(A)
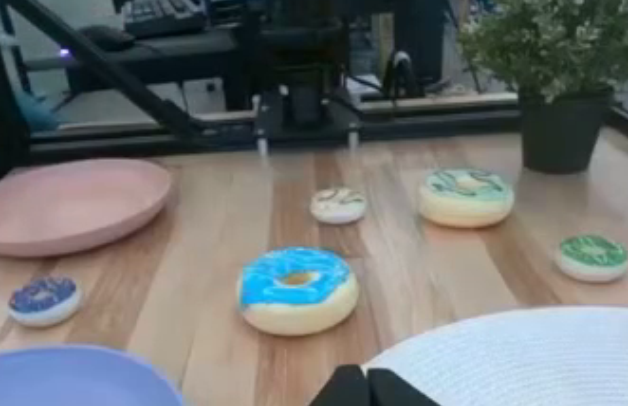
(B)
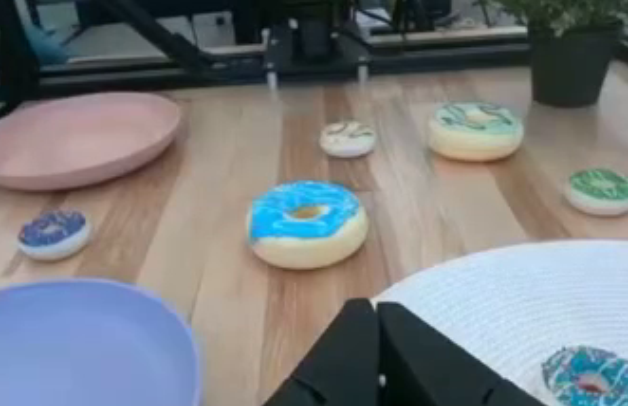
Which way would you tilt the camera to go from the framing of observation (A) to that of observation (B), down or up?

down

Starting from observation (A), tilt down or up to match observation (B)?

down

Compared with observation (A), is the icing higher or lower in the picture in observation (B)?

higher

